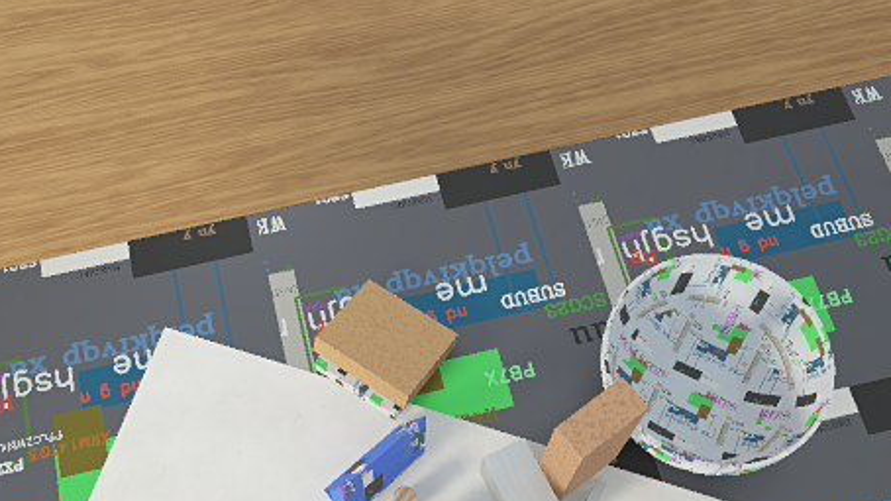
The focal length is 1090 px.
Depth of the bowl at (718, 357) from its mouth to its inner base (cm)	10.1
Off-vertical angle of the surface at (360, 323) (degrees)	72
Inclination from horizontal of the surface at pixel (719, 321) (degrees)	45
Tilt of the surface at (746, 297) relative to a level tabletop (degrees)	68
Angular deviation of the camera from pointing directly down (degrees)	26
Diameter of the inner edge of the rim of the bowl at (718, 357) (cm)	20.6
